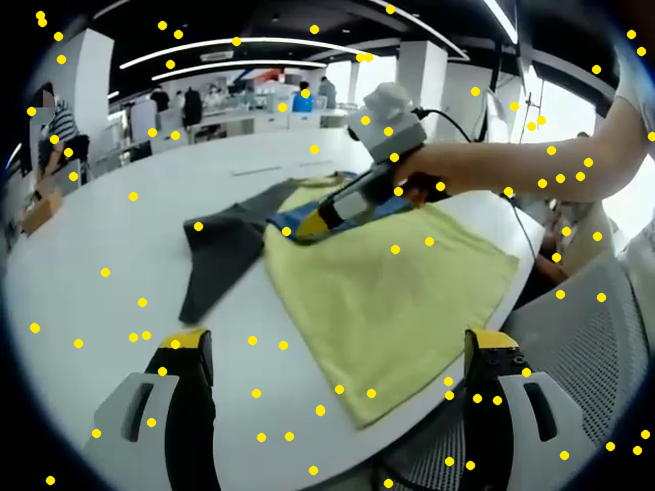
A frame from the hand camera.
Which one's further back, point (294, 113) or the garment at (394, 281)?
point (294, 113)
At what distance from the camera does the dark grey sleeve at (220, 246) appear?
roughly 24.9 centimeters
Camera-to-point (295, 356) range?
roughly 17.8 centimeters
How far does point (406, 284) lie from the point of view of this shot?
roughly 24.9 centimeters
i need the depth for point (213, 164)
roughly 55.1 centimeters
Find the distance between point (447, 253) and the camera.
roughly 30.8 centimeters
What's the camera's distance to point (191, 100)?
roughly 144.3 centimeters
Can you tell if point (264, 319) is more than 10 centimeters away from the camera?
yes
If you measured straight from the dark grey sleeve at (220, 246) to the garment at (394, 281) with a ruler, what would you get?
roughly 22.2 centimeters
